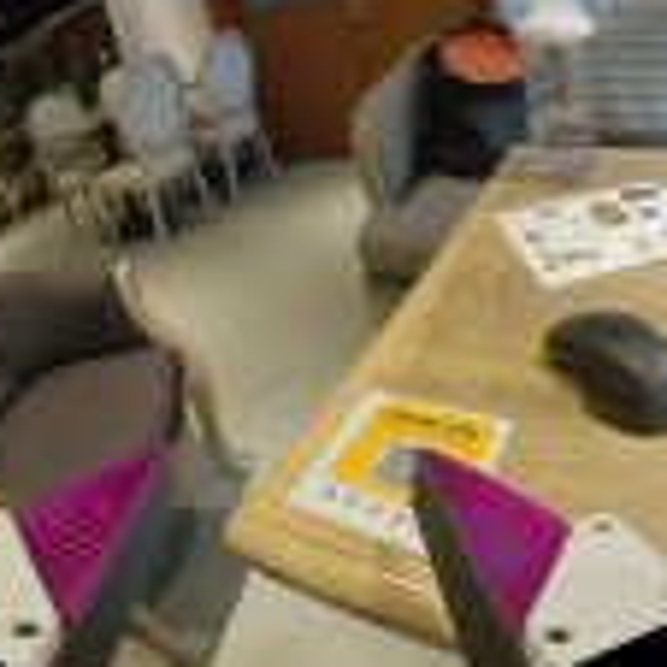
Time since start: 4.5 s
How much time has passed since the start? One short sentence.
4.5 seconds have passed since the start.
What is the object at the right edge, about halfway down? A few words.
A black computer mouse
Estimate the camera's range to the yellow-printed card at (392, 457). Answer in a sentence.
It's 0.31 m away.
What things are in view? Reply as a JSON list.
["table", "computer mouse", "bottle", "card with a QR code", "printed sheet", "chairs", "black bag", "gripper fingers"]
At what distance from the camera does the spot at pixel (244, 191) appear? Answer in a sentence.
It's about 3.31 m away.
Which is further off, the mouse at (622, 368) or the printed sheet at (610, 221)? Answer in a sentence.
The farther one is the printed sheet.
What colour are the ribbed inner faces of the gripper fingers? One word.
Purple
